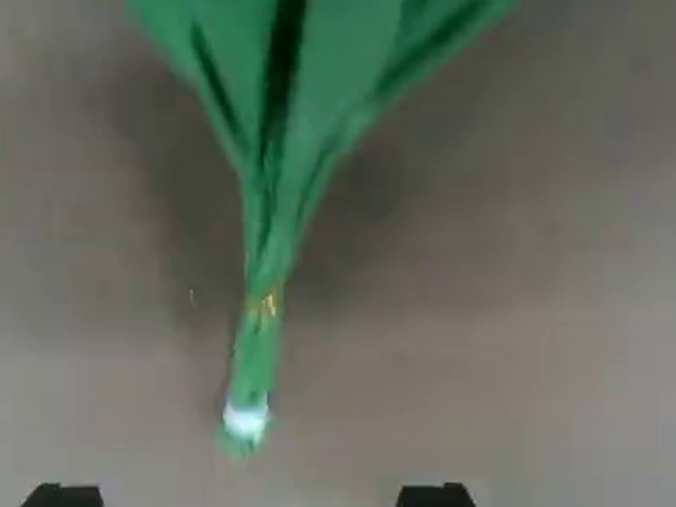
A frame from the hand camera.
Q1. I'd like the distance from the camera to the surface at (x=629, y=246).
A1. 247 millimetres.

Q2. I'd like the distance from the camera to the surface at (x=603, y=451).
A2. 327 millimetres.

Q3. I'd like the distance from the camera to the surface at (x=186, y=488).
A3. 332 millimetres.

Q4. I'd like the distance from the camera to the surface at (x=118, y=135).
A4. 207 millimetres.

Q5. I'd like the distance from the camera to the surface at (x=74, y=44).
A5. 188 millimetres.

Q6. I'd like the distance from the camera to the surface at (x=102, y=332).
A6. 260 millimetres.

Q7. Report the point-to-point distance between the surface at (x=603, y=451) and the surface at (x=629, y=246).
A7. 128 millimetres.

